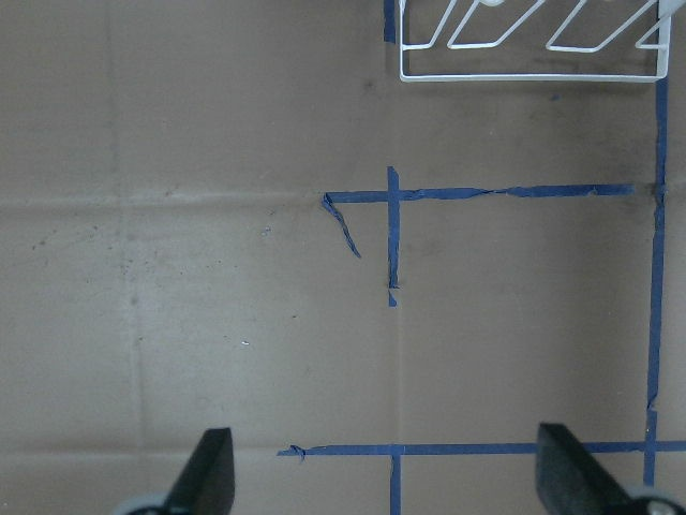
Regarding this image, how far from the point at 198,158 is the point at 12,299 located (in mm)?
227

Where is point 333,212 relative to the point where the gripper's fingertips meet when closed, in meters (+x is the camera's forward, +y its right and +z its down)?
(0.298, -0.022, -0.099)

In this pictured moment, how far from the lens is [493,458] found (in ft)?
1.557

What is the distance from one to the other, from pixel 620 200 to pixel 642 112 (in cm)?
8.0

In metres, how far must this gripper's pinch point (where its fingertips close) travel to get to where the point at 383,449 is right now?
0.342

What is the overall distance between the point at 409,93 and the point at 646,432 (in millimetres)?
386

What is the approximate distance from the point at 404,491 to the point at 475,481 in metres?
0.068

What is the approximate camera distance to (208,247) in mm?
464

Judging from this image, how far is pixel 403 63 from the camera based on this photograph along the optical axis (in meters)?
0.443

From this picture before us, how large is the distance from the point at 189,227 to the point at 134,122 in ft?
0.352

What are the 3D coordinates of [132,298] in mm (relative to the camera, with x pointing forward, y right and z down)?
(471, -201, 39)

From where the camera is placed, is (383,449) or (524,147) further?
(383,449)

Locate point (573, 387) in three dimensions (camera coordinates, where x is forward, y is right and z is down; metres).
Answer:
(0.466, 0.214, 0.122)

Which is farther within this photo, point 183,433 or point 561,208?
point 183,433

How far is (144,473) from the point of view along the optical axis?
1.599ft

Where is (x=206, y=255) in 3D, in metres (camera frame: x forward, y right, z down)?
(0.465, -0.130, -0.002)

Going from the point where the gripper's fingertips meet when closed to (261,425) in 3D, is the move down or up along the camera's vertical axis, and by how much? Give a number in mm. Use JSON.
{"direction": "down", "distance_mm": 103}

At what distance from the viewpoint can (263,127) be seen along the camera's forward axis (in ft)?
1.485

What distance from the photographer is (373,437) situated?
476mm

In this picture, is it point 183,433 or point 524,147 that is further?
point 183,433

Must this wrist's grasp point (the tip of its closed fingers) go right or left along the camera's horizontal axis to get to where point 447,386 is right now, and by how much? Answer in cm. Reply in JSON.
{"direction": "right", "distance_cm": 8.4}

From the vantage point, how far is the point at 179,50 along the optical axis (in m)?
0.448

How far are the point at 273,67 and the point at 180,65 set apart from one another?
85mm

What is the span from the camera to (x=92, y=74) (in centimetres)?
45.2

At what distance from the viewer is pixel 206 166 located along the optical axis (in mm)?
458
